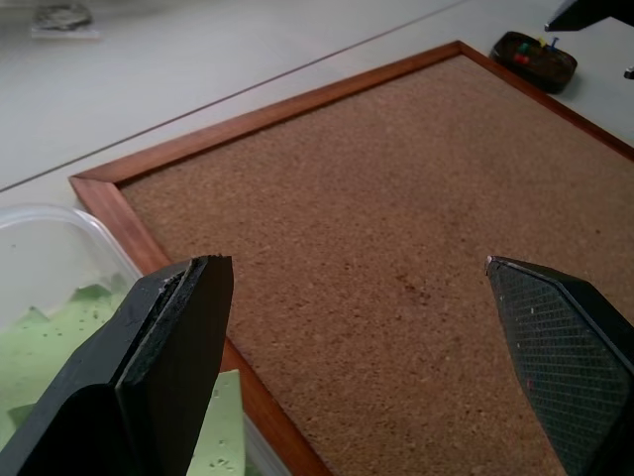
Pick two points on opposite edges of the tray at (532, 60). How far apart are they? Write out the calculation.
True span ≈ 8.6 cm
Edge pixels: (496, 42), (570, 79)
Span in the image = √((570 - 496)² + (79 - 42)²) = 83 px
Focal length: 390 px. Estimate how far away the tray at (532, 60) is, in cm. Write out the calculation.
Depth = focal length · true span / span in the image = 390 · 8.6 / 83 = 40.4 cm
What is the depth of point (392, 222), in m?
0.25
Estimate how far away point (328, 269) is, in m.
0.22
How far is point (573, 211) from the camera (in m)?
0.29
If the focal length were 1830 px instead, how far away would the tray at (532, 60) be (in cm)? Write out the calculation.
Depth = focal length · true span / span in the image = 1830 · 8.6 / 83 = 189.6 cm
